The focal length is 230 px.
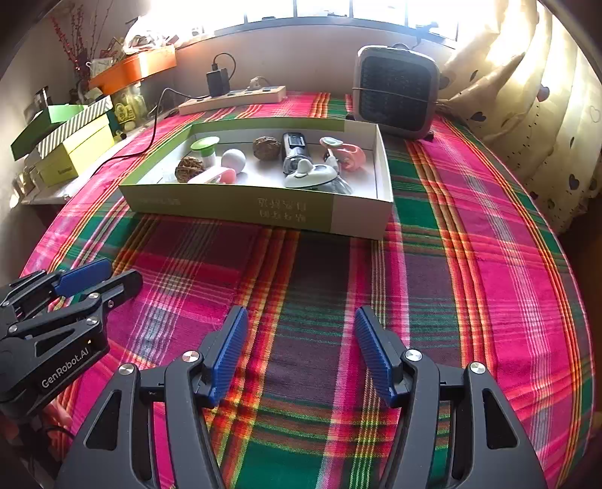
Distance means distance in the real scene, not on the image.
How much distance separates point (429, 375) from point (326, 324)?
0.069m

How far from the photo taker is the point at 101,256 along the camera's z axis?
0.163 m

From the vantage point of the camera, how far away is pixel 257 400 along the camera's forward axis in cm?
9.9

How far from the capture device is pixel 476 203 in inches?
7.43

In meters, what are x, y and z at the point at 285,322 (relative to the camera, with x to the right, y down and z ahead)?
(-0.008, 0.039, 0.126)

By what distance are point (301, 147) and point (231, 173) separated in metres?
0.072

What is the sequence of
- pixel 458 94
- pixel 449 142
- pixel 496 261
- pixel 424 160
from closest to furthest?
pixel 496 261, pixel 424 160, pixel 449 142, pixel 458 94

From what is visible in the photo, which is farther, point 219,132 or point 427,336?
point 219,132

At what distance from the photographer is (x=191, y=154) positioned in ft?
0.865

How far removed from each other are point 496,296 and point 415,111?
24.6 centimetres

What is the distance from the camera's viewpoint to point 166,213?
184 millimetres

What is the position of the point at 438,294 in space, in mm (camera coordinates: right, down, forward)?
(91, 27, 131)

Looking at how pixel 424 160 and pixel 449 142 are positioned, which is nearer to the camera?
pixel 424 160

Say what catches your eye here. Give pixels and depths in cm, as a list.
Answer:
- white ball (233,158): 20.5 cm
- shallow green-and-white cardboard box (263,209): 15.8 cm
- grey fan heater (395,88): 22.7 cm

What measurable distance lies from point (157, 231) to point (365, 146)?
0.236m

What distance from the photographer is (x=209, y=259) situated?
156 millimetres

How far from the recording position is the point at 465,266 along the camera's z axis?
5.60 inches

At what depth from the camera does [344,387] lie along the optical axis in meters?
0.102
